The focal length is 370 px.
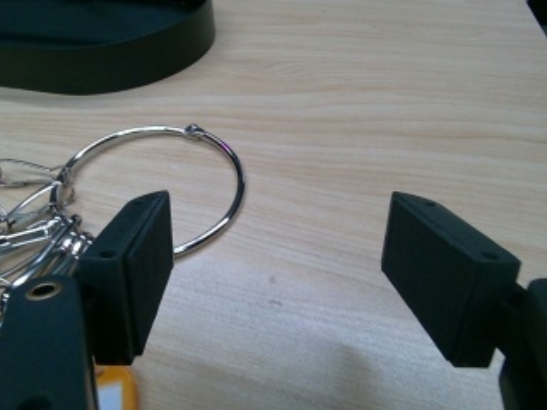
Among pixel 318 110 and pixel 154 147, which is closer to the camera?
pixel 154 147

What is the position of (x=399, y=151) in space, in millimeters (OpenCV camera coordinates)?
(61, -27, 187)

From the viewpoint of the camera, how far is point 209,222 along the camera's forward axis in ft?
0.509

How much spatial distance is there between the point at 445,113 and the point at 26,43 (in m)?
0.302

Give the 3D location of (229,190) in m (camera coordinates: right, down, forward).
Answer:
(-0.020, -0.007, 0.168)

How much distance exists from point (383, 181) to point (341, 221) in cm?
3.2

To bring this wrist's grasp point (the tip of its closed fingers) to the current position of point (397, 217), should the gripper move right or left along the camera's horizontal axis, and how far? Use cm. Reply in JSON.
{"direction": "right", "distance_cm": 3.0}

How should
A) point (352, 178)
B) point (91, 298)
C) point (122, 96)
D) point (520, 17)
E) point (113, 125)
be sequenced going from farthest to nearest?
point (520, 17) > point (122, 96) > point (113, 125) > point (352, 178) > point (91, 298)

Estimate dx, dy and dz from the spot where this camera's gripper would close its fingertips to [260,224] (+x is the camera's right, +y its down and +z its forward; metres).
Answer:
(-0.006, 0.002, 0.042)

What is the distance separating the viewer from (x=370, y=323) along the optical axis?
0.127m

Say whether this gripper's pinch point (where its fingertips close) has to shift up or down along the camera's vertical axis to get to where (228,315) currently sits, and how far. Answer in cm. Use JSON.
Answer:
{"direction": "down", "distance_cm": 3.2}

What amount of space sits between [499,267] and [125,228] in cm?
7.3

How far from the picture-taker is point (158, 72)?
230 millimetres

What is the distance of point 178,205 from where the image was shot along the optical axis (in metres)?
0.162

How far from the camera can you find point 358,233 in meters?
0.153

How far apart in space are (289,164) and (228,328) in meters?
0.086

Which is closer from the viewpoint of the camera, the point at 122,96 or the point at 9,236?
the point at 9,236

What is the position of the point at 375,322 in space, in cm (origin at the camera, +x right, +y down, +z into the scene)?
(3.4, 3.9, 12.7)

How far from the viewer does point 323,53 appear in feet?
0.841

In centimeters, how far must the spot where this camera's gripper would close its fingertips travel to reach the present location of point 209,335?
4.5

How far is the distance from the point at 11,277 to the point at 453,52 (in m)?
0.284

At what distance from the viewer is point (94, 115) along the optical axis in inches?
8.20

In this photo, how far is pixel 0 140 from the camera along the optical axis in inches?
7.60

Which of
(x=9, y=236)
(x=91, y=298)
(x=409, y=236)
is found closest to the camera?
(x=91, y=298)

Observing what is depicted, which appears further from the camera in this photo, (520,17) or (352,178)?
(520,17)

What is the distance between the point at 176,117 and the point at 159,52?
0.049m

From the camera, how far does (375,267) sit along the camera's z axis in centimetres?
14.2
